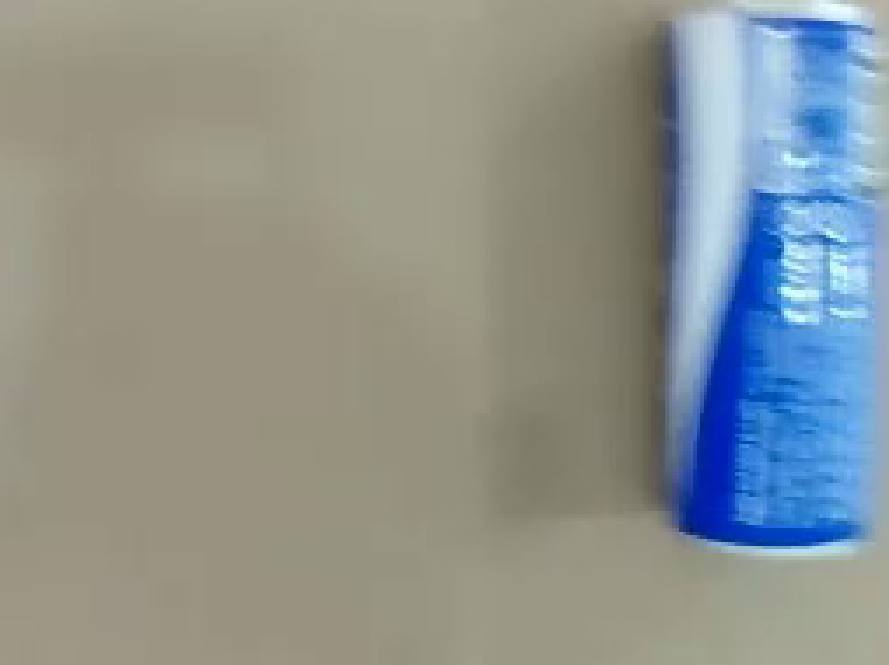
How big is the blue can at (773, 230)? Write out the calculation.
True size ≈ 13.2 cm
Edge pixels: (773, 1), (773, 551)
Size in pixels = 551 - 1 = 550 px
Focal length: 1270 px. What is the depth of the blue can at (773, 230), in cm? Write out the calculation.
Distance = focal length × true size / size in pixels = 1270 × 13.2 / 550 = 30.5 cm
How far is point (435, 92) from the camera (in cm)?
29.9
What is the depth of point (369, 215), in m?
0.30
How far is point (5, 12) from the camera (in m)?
0.26
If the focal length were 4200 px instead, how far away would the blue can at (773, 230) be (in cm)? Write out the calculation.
Distance = focal length × true size / size in pixels = 4200 × 13.2 / 550 = 100.8 cm
